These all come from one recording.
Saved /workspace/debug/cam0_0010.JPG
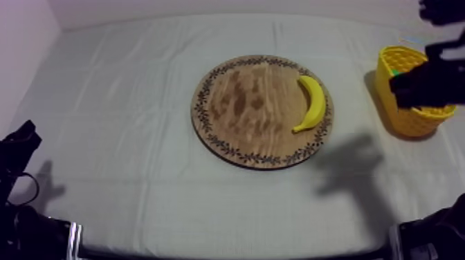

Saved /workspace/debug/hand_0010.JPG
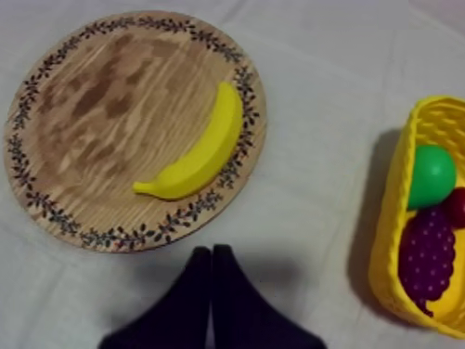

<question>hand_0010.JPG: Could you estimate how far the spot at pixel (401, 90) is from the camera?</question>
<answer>42.1 centimetres</answer>
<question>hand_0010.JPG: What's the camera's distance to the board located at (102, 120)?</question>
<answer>38.2 centimetres</answer>
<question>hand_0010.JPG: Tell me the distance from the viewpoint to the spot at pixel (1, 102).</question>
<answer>39.0 centimetres</answer>
